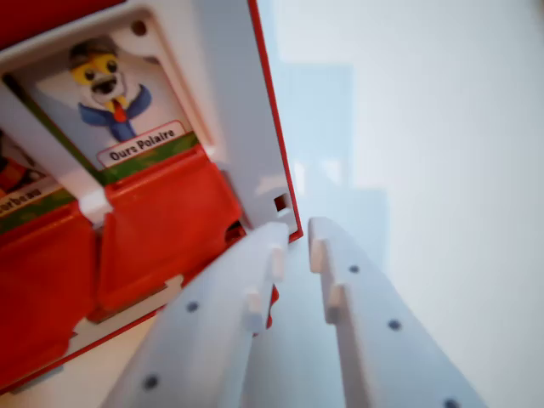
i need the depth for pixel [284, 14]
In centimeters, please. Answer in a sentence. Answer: Pixel [284, 14] sits 12.8 cm from the camera.
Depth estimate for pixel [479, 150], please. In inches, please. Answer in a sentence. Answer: Pixel [479, 150] sits 5.7 in from the camera.
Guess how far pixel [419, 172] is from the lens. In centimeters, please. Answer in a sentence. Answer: Pixel [419, 172] appears at a camera distance of 13.9 cm.
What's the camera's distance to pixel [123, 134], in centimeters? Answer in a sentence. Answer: Pixel [123, 134] is at a depth of 6.9 cm.
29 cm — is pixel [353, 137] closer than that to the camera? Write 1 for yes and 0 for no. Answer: 1
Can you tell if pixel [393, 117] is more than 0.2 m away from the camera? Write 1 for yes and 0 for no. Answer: 0
